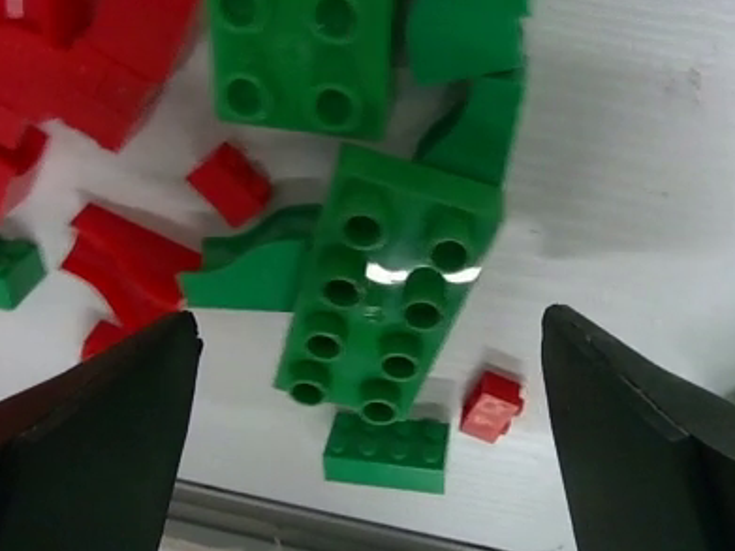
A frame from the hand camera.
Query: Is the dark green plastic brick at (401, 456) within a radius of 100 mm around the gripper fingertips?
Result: yes
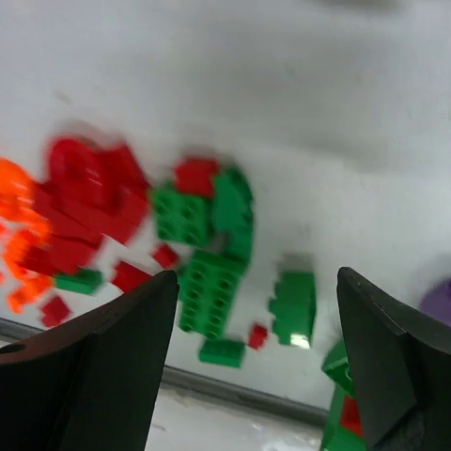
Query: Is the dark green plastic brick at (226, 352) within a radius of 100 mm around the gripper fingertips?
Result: no
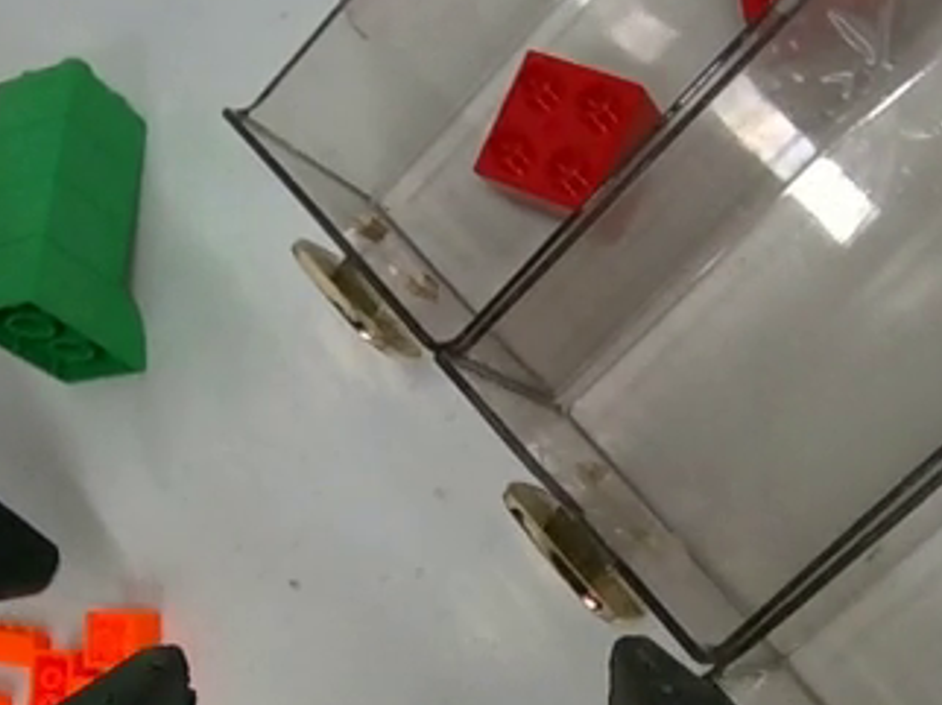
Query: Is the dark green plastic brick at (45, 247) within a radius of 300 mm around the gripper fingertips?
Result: yes
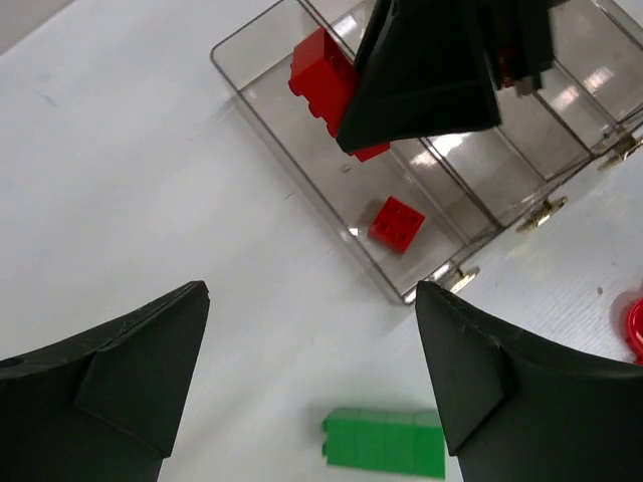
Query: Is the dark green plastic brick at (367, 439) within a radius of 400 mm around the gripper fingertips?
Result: yes
